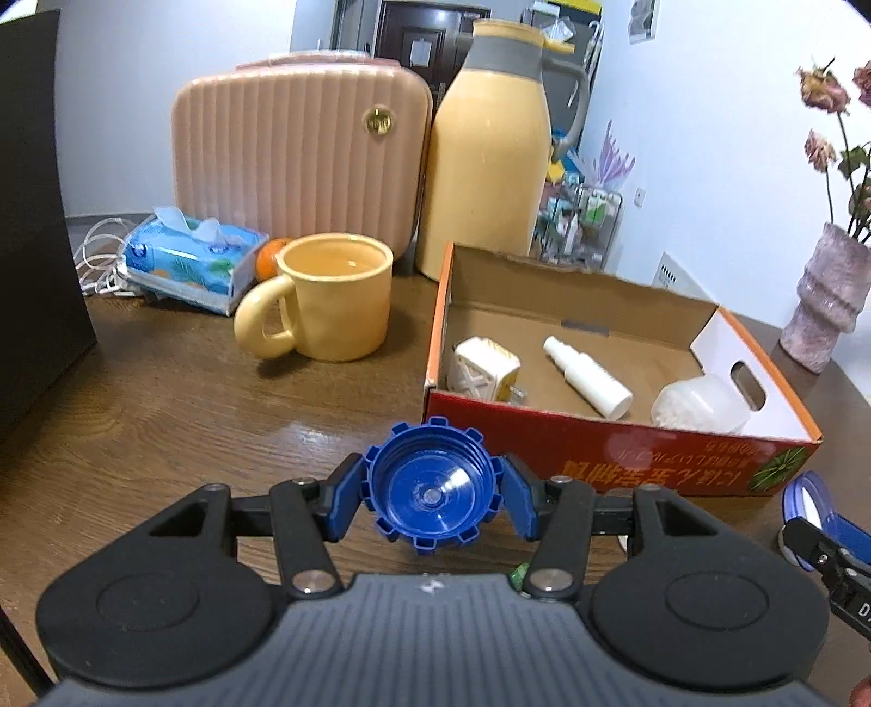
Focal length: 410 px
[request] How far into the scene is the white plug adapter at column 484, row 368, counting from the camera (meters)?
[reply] The white plug adapter at column 484, row 368 sits about 0.279 meters away.
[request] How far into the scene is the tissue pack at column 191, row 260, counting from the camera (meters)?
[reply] The tissue pack at column 191, row 260 sits about 0.326 meters away.
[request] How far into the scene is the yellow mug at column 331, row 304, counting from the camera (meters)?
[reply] The yellow mug at column 331, row 304 sits about 0.295 meters away.
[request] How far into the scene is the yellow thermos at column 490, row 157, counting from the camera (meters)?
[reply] The yellow thermos at column 490, row 157 sits about 0.382 meters away.
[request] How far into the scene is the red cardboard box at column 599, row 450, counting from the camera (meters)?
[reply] The red cardboard box at column 599, row 450 sits about 0.221 meters away.
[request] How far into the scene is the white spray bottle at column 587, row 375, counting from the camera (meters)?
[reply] The white spray bottle at column 587, row 375 sits about 0.320 meters away.
